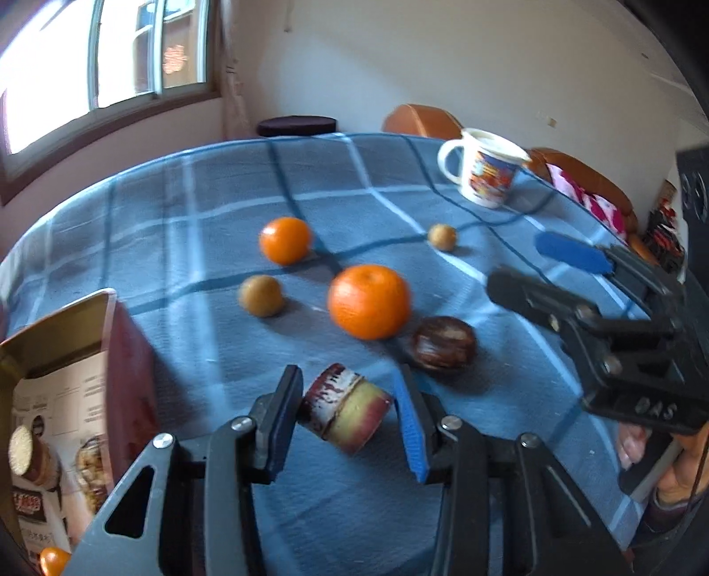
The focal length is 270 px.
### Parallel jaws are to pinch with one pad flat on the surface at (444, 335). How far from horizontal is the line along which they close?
77 degrees

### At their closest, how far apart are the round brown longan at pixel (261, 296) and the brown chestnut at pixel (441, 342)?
8 cm

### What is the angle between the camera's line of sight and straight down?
46 degrees

